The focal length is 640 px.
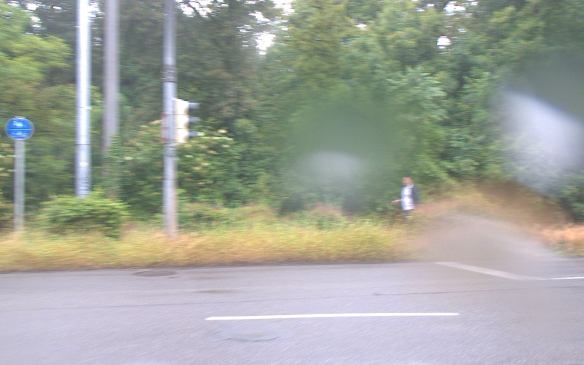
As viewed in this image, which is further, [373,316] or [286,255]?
[286,255]

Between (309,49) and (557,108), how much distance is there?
9.33m

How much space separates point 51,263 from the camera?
11.6 meters

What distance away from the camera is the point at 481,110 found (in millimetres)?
22910

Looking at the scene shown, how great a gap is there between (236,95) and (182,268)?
1166cm

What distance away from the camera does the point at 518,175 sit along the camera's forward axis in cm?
2203

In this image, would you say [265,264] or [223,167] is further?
[223,167]

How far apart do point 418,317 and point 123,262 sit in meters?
6.53

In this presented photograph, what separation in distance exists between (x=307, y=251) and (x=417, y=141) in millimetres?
9793

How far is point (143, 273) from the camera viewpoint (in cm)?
1185

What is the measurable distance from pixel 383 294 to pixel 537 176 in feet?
49.1

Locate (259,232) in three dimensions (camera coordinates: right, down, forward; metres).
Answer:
(-0.68, 1.00, 13.23)

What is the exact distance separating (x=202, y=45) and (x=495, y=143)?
10.9 metres

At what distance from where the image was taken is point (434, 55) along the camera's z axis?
32192mm

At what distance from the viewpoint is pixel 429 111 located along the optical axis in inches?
916

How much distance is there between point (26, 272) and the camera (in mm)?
11344

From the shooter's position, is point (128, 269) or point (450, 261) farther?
point (450, 261)

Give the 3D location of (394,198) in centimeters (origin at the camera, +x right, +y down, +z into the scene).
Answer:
(335, 51, 2079)

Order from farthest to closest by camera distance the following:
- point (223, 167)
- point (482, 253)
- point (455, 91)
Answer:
1. point (455, 91)
2. point (223, 167)
3. point (482, 253)

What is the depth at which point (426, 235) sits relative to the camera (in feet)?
50.9

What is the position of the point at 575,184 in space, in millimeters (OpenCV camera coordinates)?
(9700, 52, 21956)

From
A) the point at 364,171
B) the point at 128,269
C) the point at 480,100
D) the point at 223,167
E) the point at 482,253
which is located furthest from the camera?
the point at 480,100

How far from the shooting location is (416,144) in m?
22.2
